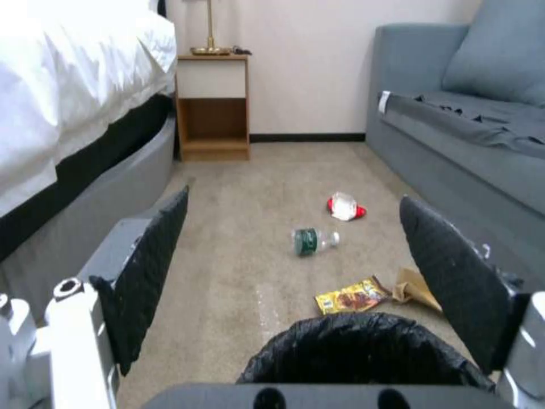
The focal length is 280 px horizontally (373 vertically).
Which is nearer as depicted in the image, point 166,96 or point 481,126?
point 481,126

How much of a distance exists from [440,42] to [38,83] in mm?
1937

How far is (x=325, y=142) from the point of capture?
1964 millimetres

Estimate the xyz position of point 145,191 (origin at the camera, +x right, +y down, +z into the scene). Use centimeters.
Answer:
(-49.6, -4.2, 107.8)

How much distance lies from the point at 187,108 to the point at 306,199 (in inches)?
36.26

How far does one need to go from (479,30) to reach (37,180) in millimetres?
1968

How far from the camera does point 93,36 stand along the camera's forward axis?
2.512 ft

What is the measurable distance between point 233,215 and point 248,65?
0.979m

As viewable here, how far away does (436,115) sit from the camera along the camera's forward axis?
112.4 cm

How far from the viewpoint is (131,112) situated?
1060 millimetres

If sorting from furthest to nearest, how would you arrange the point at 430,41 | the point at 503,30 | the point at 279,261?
the point at 430,41
the point at 503,30
the point at 279,261

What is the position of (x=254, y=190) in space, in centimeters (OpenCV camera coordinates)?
(-8.6, -5.5, 132.1)

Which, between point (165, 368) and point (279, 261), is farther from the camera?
point (279, 261)

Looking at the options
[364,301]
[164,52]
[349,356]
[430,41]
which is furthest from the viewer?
[430,41]

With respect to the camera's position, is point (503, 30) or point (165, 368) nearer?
point (165, 368)

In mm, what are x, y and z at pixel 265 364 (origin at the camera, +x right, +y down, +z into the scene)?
(-7, 119, 276)

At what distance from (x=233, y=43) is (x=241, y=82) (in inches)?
15.11

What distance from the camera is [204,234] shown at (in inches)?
39.82

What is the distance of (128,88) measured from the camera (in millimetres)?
948

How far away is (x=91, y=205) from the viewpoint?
0.797 meters

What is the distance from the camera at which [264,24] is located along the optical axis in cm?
174.0

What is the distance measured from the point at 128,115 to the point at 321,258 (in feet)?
2.670

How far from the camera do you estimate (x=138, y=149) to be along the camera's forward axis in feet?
3.741
